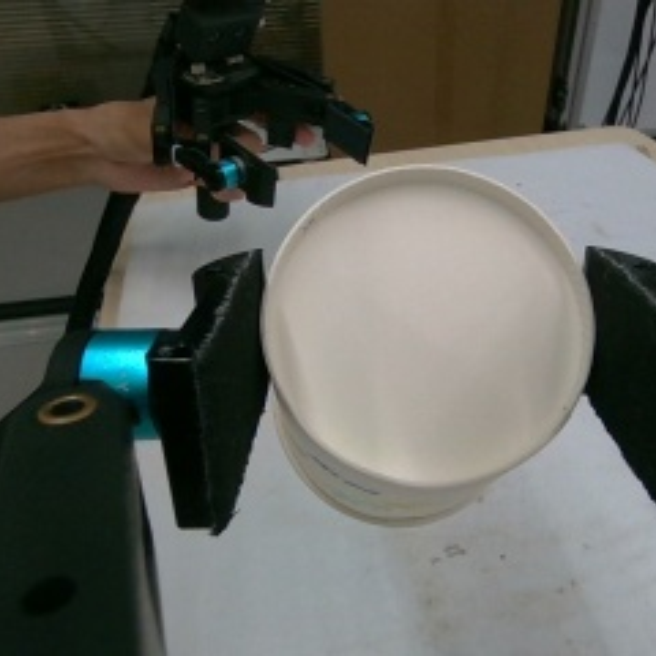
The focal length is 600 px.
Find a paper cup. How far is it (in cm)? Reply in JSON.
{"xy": [427, 321], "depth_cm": 9.9}
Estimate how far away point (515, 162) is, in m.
0.603
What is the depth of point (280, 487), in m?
0.294
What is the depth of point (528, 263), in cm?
10.1
